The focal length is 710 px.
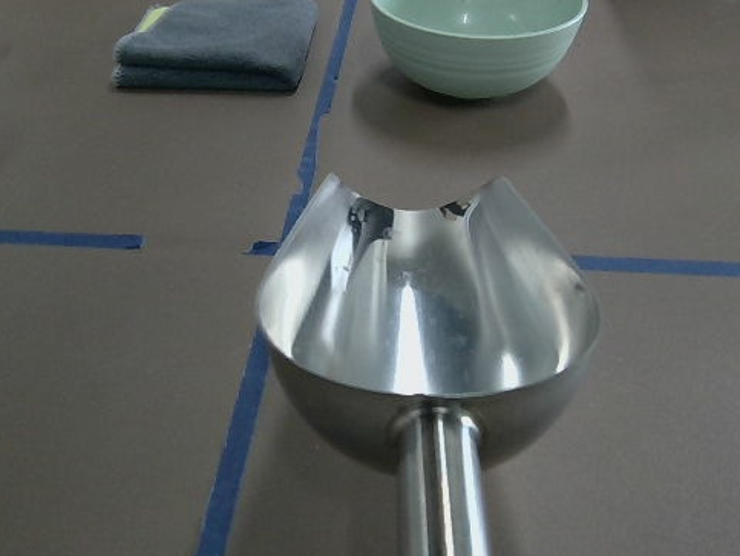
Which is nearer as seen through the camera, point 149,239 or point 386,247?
point 386,247

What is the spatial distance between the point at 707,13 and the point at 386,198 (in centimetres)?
35.6

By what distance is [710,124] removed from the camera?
1.425 ft

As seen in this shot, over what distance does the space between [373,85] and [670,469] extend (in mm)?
310

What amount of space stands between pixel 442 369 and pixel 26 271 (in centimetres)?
21.9

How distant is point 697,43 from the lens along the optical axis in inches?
20.42

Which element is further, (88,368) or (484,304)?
(88,368)

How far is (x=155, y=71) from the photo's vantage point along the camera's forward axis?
46.0 cm

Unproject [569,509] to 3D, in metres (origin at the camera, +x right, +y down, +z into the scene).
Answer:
(0.070, 0.081, 0.247)

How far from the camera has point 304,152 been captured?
1.352ft

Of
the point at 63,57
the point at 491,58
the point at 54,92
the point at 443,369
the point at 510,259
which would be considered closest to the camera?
the point at 443,369

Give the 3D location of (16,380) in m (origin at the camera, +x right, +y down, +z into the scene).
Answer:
(-0.143, 0.042, 0.290)

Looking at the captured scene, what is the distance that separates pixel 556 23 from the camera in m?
0.456

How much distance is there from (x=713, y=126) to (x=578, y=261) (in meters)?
0.168

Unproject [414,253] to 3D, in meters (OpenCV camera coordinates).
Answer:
(0.016, -0.009, 0.255)

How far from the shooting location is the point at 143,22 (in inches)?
20.43

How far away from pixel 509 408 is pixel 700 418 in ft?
0.496

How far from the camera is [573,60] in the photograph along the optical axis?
49.7 cm

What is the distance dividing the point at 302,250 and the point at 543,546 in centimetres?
12.8

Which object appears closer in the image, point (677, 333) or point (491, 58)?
point (677, 333)

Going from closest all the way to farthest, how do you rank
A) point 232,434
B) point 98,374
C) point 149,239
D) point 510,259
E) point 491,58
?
point 510,259, point 232,434, point 98,374, point 149,239, point 491,58

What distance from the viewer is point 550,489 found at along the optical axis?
25.3 cm

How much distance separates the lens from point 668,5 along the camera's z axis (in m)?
0.567
